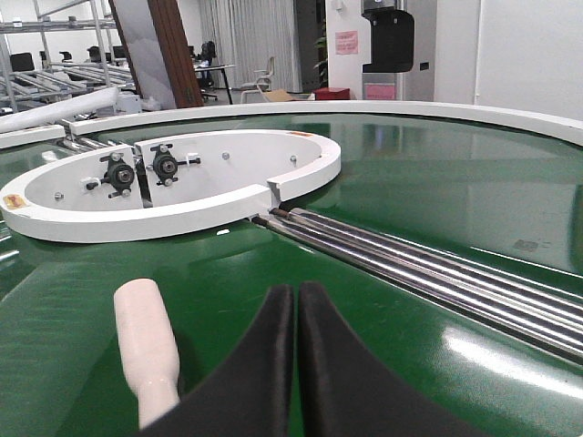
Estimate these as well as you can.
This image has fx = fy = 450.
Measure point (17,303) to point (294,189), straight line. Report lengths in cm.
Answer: The distance is about 40.6cm.
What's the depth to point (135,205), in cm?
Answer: Maybe 110.0cm.
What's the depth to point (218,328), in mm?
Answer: I'd say 431mm.
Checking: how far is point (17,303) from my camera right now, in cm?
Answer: Looks like 49.9cm.
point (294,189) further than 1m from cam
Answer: Nope.
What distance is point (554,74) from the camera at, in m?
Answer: 2.986m.
